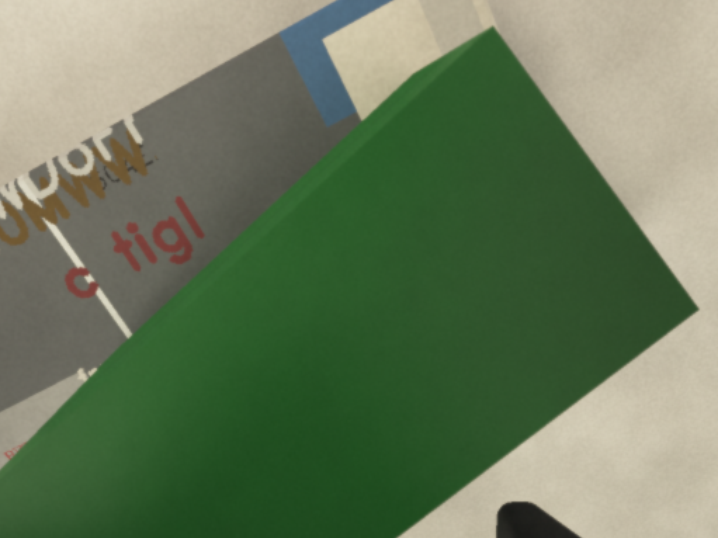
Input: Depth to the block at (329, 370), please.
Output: 4.8 cm
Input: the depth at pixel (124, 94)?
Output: 11.3 cm
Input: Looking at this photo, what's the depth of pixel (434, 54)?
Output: 8.5 cm
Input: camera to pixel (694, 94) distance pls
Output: 11.7 cm
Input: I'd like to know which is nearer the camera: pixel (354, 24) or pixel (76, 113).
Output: pixel (354, 24)
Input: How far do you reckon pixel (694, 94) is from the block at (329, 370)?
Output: 11.1 cm
